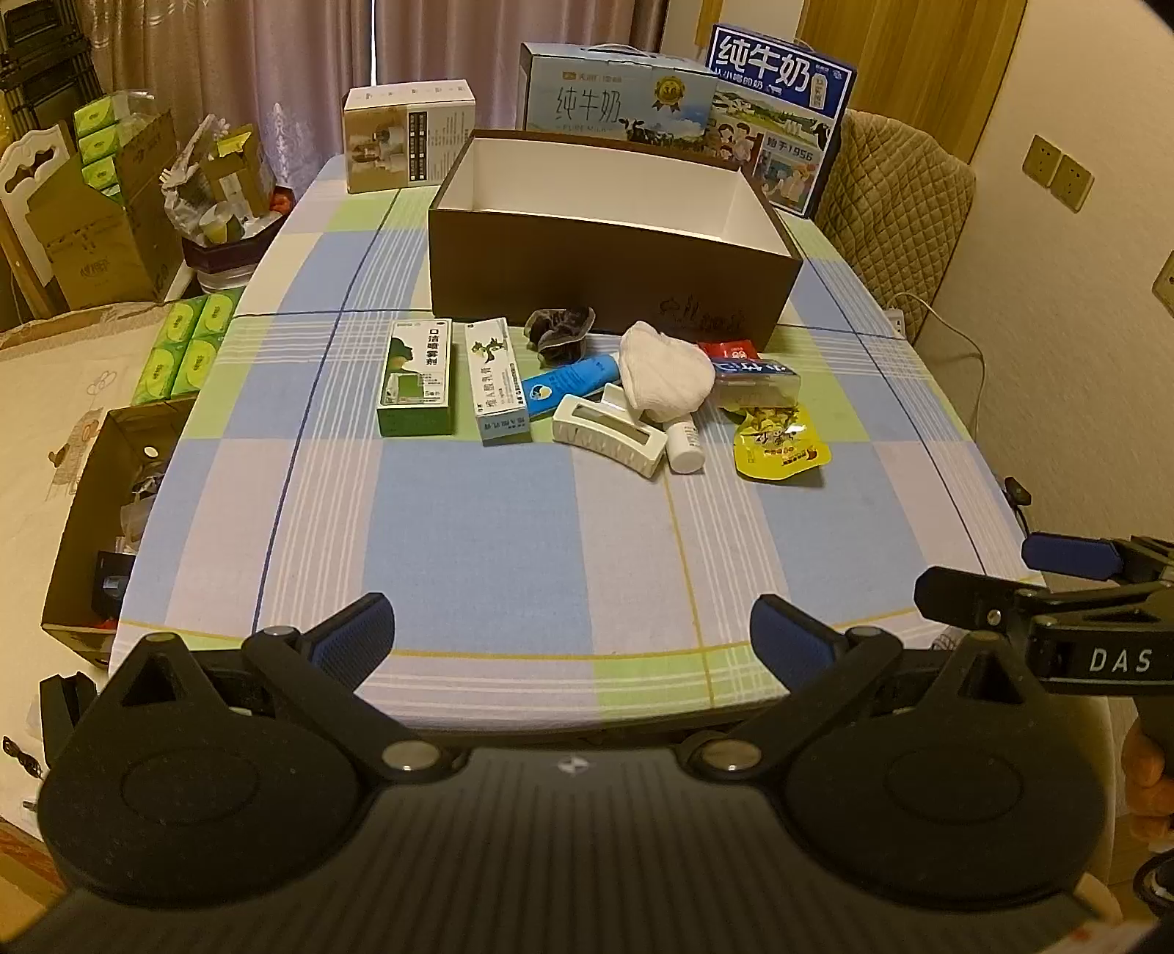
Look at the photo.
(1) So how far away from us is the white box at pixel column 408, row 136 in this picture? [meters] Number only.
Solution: 0.627
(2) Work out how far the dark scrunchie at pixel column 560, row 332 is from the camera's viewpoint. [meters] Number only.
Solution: 0.462
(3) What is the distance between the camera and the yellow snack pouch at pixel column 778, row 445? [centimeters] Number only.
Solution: 44.0
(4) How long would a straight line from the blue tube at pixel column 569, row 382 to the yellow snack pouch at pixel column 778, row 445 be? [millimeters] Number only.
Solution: 185
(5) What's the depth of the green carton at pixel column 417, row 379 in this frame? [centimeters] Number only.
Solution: 41.6
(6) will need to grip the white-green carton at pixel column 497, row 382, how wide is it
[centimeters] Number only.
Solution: 3.8
